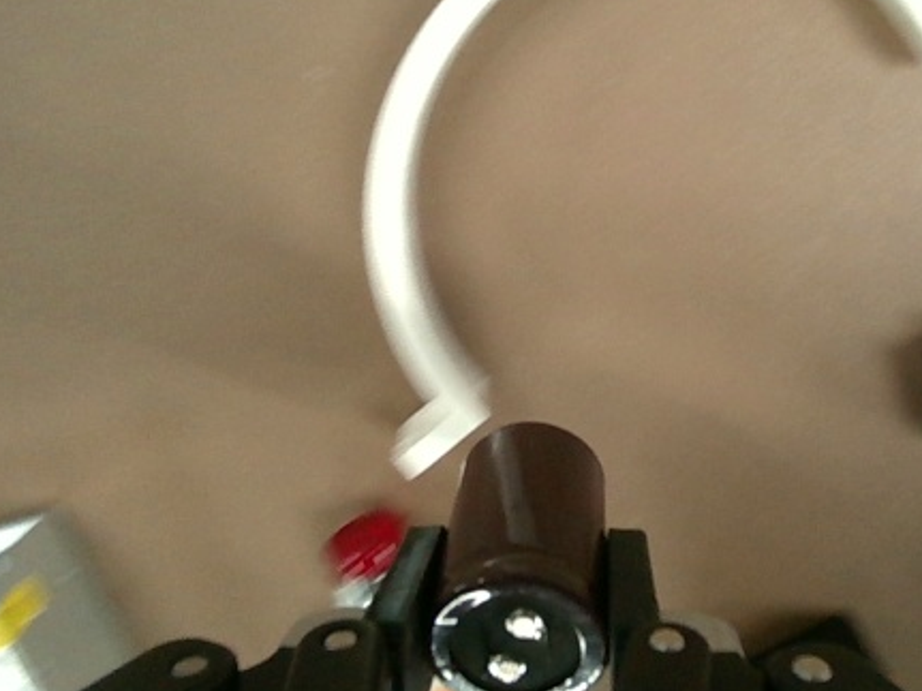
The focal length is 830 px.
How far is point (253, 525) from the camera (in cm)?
24.8
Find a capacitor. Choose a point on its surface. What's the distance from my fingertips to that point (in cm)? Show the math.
Where the fingertips would meet: at (523, 607), depth ≈ 16.4 cm
Capacitor: at (518, 638), depth ≈ 13.2 cm
Ahead = object depth - fingertip depth = 13.2 - 16.4 = -3.2 cm
Right of the fingertips ≈ 0.1 cm
Down from the fingertips ≈ -0.7 cm
Straight-line distance = √(ahead² + right² + down²) = √((-3.2)² + 0.1² + (-0.7)²) = 3.3 cm
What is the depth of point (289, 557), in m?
0.252
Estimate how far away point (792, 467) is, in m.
0.251
